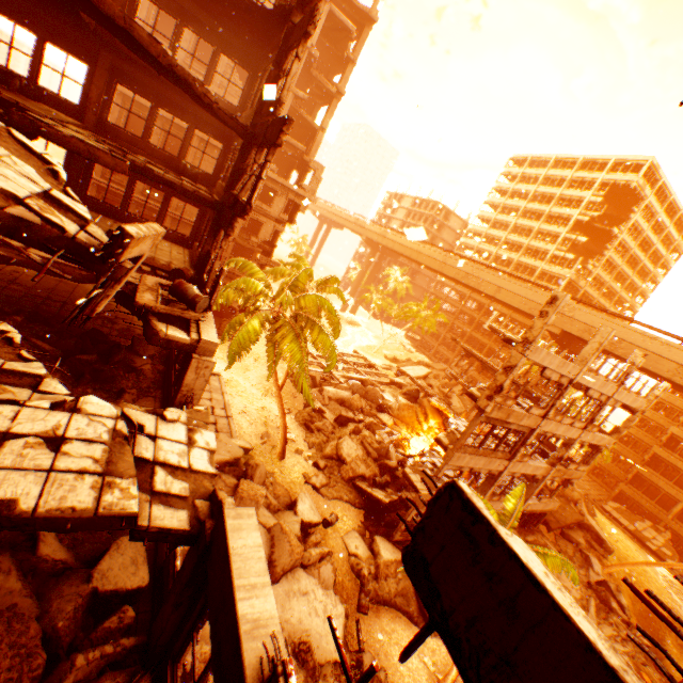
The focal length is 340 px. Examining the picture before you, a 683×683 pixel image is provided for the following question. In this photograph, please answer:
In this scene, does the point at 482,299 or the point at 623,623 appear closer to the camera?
the point at 623,623

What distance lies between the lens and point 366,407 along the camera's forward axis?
107 feet

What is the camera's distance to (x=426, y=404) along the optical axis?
34188 millimetres

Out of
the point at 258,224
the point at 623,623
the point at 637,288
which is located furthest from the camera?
the point at 637,288

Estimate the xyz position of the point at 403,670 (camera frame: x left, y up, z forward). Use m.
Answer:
(-2.53, -13.34, 13.84)

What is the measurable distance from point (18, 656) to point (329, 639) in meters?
12.1

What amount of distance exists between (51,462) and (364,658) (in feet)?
48.9

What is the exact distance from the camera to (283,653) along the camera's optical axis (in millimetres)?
3393

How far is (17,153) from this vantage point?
5172 millimetres

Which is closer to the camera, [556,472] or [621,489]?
[556,472]

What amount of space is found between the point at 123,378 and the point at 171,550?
5.70m

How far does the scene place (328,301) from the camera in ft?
58.7

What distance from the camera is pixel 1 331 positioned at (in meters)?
6.54

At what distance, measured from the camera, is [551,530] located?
2648 centimetres

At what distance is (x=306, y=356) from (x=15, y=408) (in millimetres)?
12866

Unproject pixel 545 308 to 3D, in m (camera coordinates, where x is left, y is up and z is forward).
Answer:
(-8.64, 1.38, 14.43)

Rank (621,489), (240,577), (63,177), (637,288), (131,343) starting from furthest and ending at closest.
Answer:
(637,288) > (621,489) > (131,343) > (63,177) > (240,577)

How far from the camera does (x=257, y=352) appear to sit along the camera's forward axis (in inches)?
1359

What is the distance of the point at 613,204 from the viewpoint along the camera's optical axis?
58.3 meters

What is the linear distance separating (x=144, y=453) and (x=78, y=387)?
207 inches

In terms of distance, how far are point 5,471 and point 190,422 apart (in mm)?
2921

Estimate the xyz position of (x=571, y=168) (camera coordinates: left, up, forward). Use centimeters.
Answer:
(-4068, 3068, 6041)

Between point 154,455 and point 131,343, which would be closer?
point 154,455
